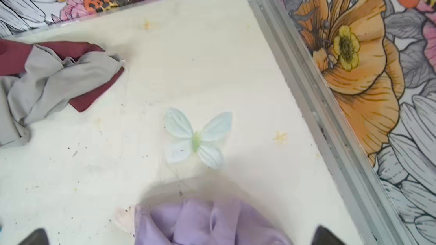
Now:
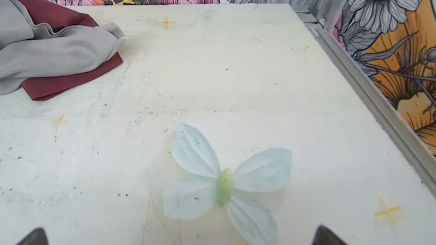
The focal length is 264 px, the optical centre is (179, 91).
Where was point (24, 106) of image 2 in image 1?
[75, 116]
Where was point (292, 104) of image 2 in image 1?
[235, 78]
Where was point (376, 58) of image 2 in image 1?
[301, 19]
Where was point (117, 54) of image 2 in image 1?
[120, 68]
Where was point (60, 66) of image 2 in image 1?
[88, 85]
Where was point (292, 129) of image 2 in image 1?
[234, 97]
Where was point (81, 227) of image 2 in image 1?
[129, 176]
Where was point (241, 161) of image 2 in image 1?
[204, 124]
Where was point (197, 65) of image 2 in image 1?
[173, 60]
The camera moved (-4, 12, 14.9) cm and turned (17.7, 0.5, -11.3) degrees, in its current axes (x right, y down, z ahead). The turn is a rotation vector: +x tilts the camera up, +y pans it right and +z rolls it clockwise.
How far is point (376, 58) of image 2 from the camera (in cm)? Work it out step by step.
In image 1: (301, 19)
Lens distortion: small, but non-square pixels can throw off triangulation
Depth by eye ≈ 36.9 cm
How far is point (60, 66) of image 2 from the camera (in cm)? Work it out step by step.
In image 1: (88, 85)
Lens distortion: small
With the camera's turn undone = (88, 85) rotated by (-17.7, -0.5, 11.3) degrees = (77, 149)
Disparity in y = 149 − 66 = 83 px
Pixels from centre = 149 − 91 = 58 px
Depth = (focal length × move down − pixels from centre × move ahead) / disparity = (264 × 12 − 58 × 14.9) / 83 = (3168 − 864.2) / 83 = 2303.8 / 83 = 27.8 cm
